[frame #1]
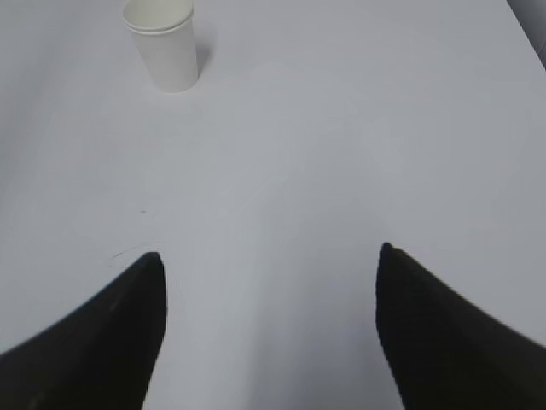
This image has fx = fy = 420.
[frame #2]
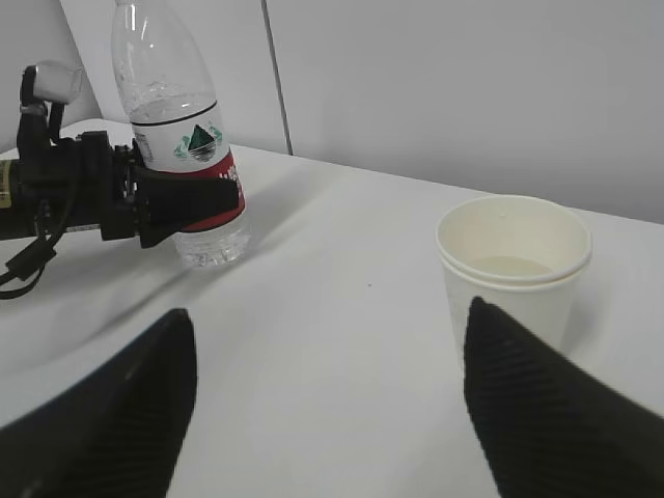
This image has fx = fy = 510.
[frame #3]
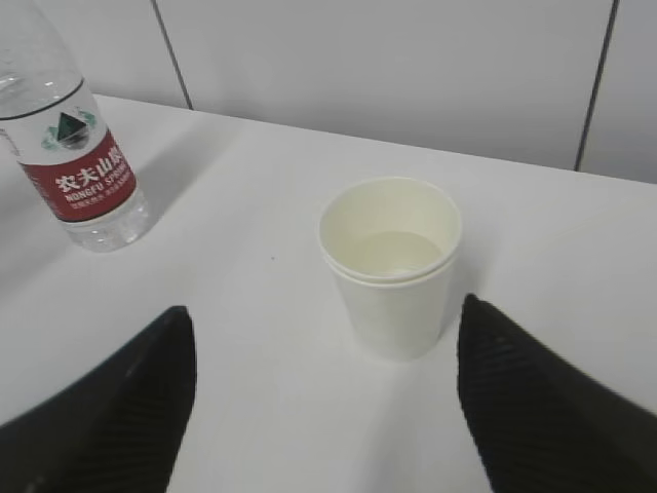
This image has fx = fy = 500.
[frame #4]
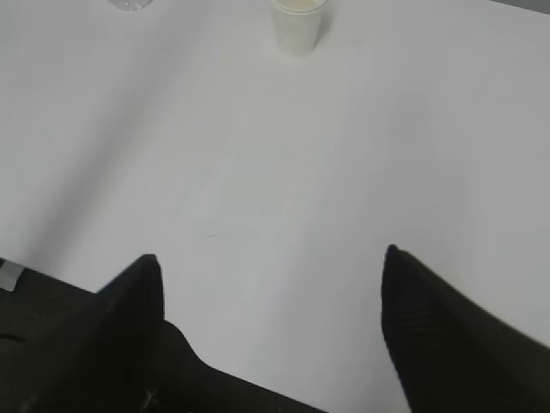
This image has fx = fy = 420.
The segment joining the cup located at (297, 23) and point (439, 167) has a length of 9.8 inches.
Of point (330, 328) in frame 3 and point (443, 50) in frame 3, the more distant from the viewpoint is point (443, 50) in frame 3.
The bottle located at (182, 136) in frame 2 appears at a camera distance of 14.6 inches.
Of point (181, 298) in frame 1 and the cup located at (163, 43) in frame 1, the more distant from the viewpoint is the cup located at (163, 43) in frame 1.
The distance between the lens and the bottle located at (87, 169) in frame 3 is 14.4 inches.
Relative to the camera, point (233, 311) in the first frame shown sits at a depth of 12.9 inches.
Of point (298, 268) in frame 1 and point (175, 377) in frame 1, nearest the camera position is point (175, 377) in frame 1.
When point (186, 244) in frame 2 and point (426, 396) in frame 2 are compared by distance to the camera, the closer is point (426, 396) in frame 2.
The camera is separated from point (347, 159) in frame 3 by 17.6 inches.
